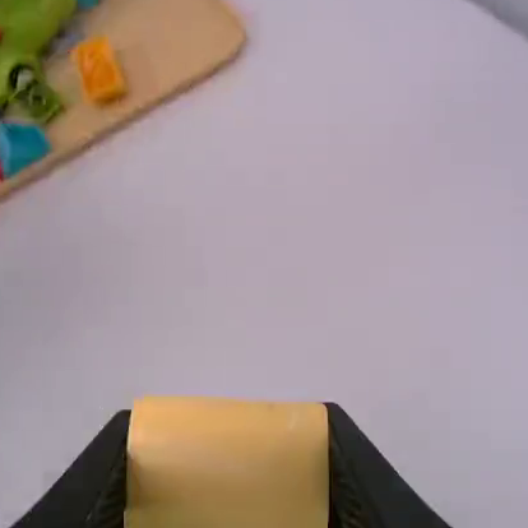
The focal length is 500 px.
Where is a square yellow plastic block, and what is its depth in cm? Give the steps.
Position in the image: (93, 55)
Endpoints: (81, 77), (116, 63)
Apparent span = sqrt((116 - 81)^2 + (77 - 63)^2) = 38 px
True span: about 3.1 cm
Depth = focal length * true span / apparent span = 500 * 3.1 / 38 = 40.8 cm
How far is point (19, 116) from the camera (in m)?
0.426
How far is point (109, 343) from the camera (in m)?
0.331
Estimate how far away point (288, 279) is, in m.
0.327
